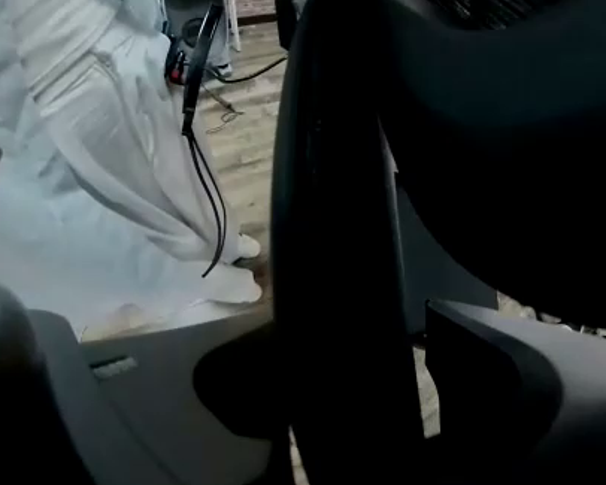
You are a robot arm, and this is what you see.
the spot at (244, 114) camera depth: 4.7 feet
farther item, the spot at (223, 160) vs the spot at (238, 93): the spot at (238, 93)
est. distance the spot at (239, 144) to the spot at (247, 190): 1.2 feet
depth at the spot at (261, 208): 3.9 feet
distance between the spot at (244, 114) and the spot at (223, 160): 1.4 feet
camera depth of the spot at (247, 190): 4.0 feet
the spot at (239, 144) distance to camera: 4.4 feet
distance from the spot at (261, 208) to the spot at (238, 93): 3.4 feet
